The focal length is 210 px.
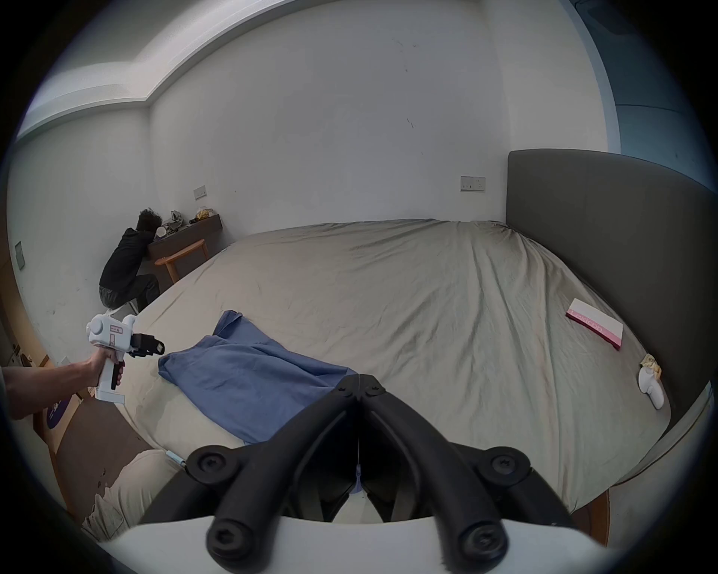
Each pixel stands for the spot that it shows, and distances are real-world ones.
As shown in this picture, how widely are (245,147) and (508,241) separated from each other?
72.25 inches

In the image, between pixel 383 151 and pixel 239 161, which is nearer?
pixel 383 151

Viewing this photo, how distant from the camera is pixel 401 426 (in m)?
0.06

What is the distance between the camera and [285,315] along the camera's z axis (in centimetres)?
57.8

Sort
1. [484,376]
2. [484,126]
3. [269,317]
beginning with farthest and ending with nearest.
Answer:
[484,126]
[269,317]
[484,376]

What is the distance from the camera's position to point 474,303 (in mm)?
523

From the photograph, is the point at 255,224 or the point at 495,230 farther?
the point at 255,224

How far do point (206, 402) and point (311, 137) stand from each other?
148.3 centimetres

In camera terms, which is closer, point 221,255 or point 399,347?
point 399,347

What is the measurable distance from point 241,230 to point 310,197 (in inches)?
27.57

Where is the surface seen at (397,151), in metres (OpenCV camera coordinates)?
(0.237, -0.846, 1.141)

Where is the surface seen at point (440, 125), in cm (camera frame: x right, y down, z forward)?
(50.1, -99.9, 100.2)

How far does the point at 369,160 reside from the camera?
47.06 inches

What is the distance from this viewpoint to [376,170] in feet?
4.01

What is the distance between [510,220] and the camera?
3.627ft

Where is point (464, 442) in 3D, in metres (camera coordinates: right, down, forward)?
(0.161, 0.237, 0.241)

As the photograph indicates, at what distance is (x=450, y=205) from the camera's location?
125.8 centimetres

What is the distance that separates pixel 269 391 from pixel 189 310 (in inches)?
23.20

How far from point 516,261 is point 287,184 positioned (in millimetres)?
1458

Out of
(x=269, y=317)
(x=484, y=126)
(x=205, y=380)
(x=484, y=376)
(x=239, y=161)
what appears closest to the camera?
(x=484, y=376)

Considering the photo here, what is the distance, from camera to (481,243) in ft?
2.95

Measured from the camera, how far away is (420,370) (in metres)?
0.38

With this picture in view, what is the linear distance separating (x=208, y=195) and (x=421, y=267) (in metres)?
1.85
